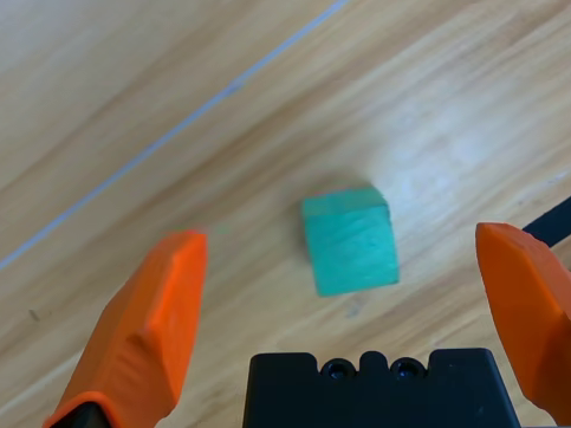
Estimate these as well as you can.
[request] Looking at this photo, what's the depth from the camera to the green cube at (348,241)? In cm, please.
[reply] Roughly 21.5 cm.
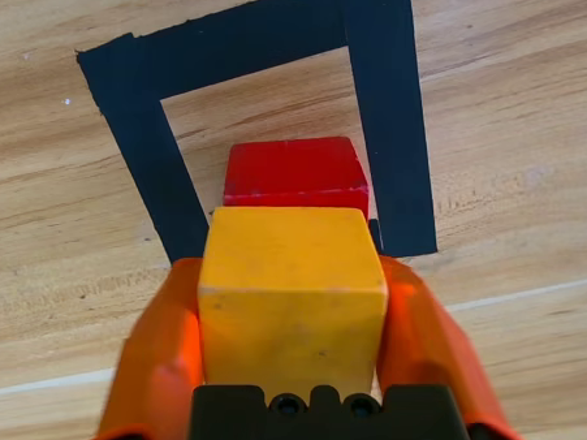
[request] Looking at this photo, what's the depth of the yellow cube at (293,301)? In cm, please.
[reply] Roughly 10.8 cm.
